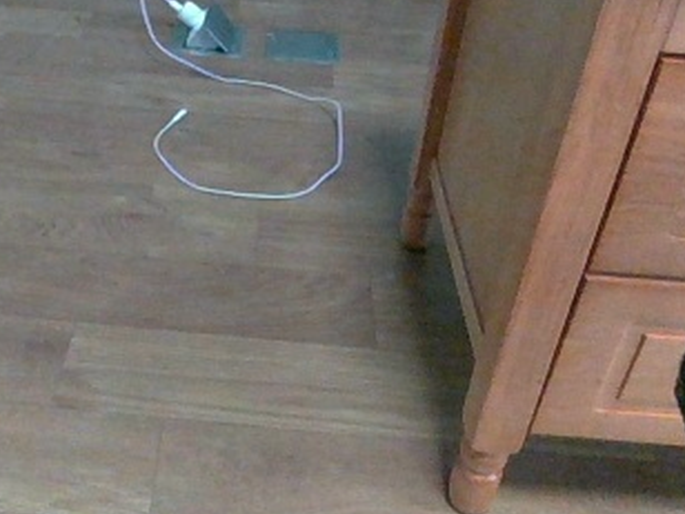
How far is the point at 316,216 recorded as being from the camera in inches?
42.33

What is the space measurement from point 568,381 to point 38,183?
2.271 ft

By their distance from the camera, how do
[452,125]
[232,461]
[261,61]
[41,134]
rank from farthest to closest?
[261,61] → [41,134] → [452,125] → [232,461]

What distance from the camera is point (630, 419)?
67.0cm

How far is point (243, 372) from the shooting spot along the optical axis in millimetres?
855

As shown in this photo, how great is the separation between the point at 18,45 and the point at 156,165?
1.407 ft

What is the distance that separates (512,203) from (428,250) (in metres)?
0.419

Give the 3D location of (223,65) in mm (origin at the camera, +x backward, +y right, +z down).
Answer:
(-1376, -188, -302)

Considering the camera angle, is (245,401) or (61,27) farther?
(61,27)

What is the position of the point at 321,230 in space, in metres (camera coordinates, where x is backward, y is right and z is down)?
(-1.056, -0.027, -0.032)

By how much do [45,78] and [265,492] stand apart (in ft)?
2.625

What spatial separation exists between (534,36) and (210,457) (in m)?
0.433

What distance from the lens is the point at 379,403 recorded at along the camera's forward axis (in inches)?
33.33

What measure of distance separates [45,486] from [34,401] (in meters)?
0.098

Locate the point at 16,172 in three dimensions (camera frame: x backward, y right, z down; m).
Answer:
(-1.069, -0.409, -0.105)

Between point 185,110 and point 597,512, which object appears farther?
point 185,110

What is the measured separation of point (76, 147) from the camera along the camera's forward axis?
113.3cm

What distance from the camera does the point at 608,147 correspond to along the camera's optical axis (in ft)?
1.719

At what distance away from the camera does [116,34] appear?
142.6cm

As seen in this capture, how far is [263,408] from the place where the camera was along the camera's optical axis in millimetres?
824

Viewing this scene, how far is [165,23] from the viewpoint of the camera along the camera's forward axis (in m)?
1.479

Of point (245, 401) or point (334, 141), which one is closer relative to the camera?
point (245, 401)

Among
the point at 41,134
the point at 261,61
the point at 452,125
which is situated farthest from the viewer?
the point at 261,61
